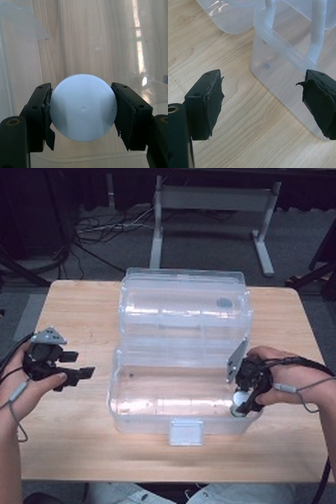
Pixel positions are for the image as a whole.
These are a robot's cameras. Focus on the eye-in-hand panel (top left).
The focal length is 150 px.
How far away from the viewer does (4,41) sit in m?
0.169

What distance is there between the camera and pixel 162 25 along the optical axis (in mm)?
179

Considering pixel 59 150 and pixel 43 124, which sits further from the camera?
pixel 59 150

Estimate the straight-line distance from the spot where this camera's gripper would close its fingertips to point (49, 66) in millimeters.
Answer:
79

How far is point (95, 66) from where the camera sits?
180 millimetres

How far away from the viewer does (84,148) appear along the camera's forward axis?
7.61 inches

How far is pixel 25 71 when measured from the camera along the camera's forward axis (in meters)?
0.175

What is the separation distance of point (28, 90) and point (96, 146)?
0.358 feet

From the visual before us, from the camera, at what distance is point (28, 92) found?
0.179 metres

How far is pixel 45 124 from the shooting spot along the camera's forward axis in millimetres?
75

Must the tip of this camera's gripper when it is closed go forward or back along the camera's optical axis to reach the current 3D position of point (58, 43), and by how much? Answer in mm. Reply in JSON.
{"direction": "forward", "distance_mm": 61}

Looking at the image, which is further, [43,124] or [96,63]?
[96,63]

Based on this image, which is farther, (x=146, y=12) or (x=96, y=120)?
(x=146, y=12)

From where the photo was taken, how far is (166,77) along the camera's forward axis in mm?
188

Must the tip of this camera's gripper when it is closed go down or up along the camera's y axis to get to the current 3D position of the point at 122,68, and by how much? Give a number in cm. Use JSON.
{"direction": "up", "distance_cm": 2.4}

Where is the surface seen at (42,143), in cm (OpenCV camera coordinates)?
(-2.1, 3.0, 7.3)

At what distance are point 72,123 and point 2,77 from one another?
129 mm

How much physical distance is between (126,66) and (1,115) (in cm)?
16.3

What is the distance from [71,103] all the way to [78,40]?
10.7cm

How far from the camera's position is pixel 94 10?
0.564 feet

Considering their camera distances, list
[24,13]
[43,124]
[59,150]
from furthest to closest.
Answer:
1. [59,150]
2. [24,13]
3. [43,124]

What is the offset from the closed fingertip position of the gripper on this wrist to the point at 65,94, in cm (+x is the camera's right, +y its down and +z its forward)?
(-0.8, 0.0, -2.6)

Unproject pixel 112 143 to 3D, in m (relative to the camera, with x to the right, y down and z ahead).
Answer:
(0.035, 0.074, 0.195)

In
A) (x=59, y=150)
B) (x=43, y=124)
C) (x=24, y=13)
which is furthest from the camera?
(x=59, y=150)

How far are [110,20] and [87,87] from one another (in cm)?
11.7

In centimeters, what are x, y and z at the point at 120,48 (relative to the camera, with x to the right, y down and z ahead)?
(4.2, -4.1, 17.9)

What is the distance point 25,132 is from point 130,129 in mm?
49
